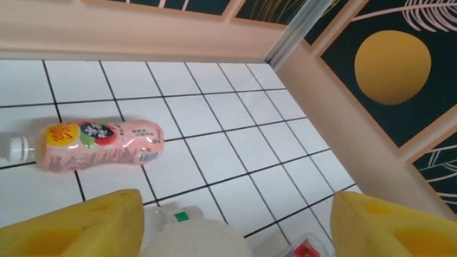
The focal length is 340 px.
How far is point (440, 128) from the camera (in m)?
0.736
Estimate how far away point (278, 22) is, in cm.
93.9
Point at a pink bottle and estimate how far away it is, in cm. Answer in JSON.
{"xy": [95, 145], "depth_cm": 46.1}
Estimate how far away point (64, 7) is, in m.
0.583
